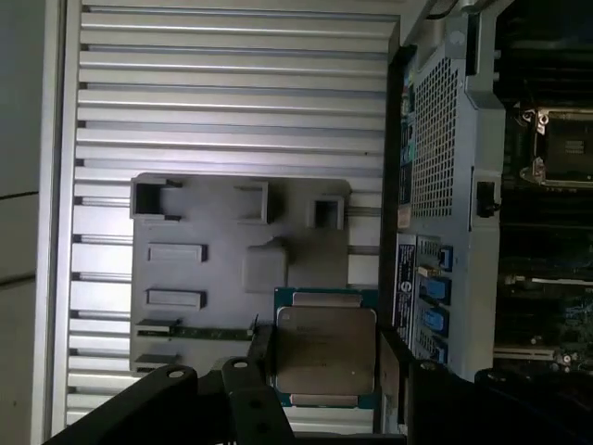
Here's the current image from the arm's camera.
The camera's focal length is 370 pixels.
The cpu @ (x=324, y=356) is less than 30 cm from camera, true? Reply YES or NO.
YES
How far off is the grey plastic tray @ (x=233, y=260) from whoever took this picture, in centimeters? Digits only.
37
How far off is the spot at pixel (x=572, y=202) from whoever took this picture, in centimeters? Digits only.
35
